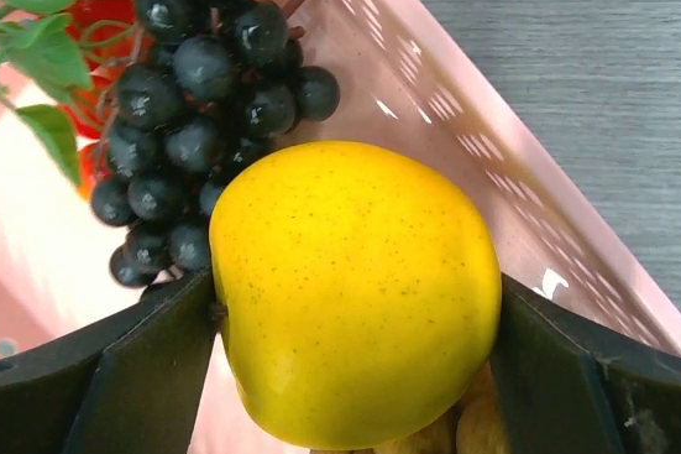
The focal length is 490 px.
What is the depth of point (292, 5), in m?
0.174
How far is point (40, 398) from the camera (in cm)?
6.6
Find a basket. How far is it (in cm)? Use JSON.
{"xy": [25, 236], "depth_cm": 21.0}
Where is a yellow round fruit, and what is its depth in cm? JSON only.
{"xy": [357, 277], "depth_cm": 10.6}
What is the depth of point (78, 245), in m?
0.208
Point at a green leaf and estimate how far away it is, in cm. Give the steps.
Pixel: (47, 121)
Edge pixels: (46, 147), (72, 127)
Size in pixels = √((72 - 46)² + (147 - 127)²) = 33 px
Real size ≈ 1.0 cm
Distance = focal length · real size / size in pixels = 490 · 1.0 / 33 = 14.8 cm
